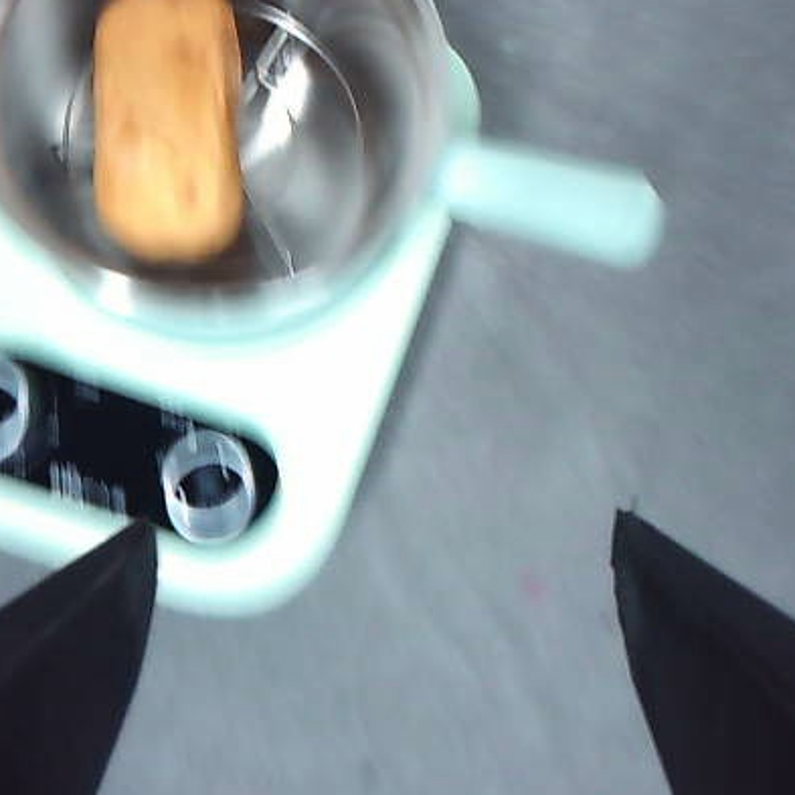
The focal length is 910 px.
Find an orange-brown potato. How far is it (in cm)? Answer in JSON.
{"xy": [168, 67], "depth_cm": 28.5}
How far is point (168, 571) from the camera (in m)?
0.343
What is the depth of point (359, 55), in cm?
31.9
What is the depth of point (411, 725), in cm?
39.5
